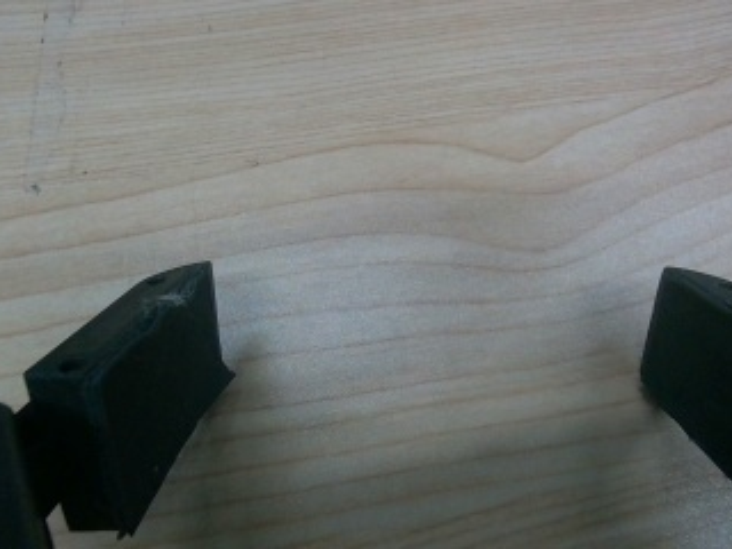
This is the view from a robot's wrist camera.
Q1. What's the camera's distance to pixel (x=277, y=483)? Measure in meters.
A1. 0.097 m.

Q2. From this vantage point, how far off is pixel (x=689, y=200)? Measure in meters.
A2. 0.114 m.

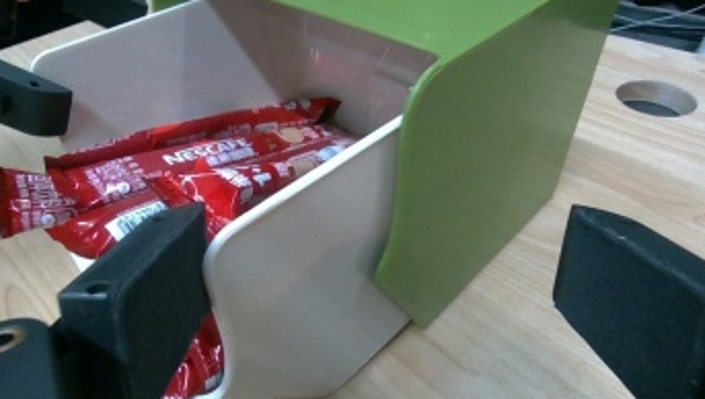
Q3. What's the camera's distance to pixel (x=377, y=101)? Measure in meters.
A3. 0.229 m.

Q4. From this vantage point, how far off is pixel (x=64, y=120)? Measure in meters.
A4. 0.169 m.

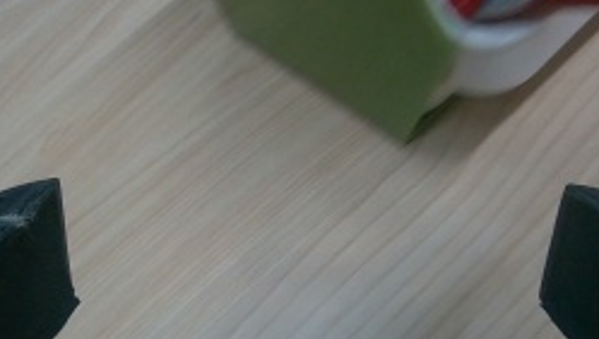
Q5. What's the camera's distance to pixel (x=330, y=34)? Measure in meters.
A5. 0.177 m.

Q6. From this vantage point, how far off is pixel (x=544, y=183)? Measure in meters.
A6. 0.174 m.

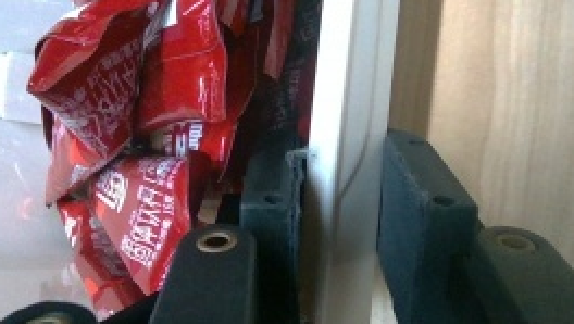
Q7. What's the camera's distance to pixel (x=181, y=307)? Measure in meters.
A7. 0.061 m.

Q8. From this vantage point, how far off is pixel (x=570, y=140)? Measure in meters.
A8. 0.108 m.

